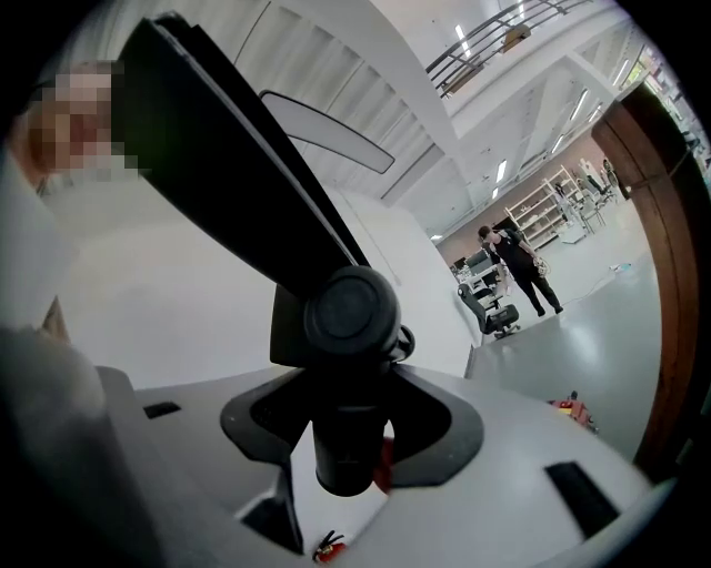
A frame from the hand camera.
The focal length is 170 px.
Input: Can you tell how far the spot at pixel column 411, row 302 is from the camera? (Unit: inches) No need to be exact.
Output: approx. 59 in
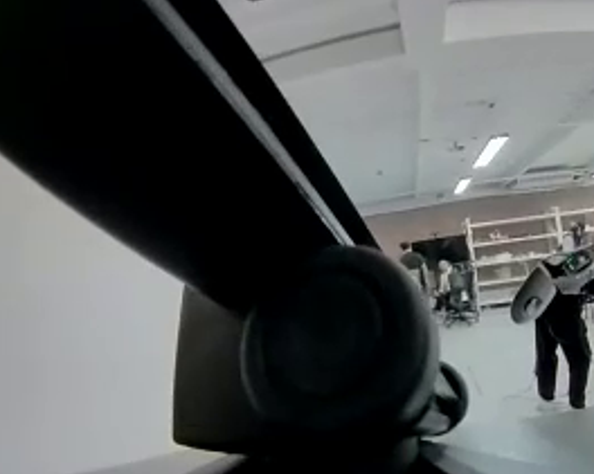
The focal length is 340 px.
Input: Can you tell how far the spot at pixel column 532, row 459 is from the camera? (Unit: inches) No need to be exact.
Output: approx. 50 in
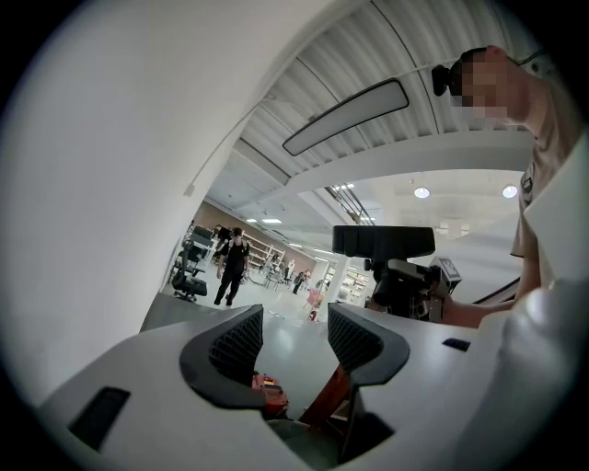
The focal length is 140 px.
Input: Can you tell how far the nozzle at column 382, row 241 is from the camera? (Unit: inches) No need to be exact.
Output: approx. 11 in
